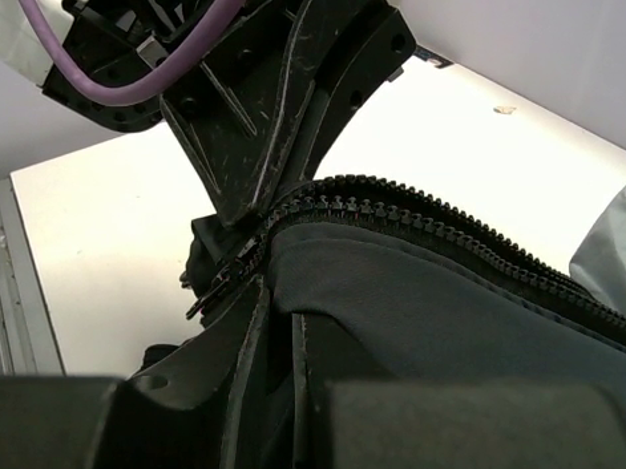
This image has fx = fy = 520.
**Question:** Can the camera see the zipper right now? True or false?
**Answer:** True

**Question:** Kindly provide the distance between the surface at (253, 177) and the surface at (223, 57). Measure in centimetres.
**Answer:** 6.3 cm

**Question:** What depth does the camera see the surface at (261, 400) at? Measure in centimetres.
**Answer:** 10.4 cm

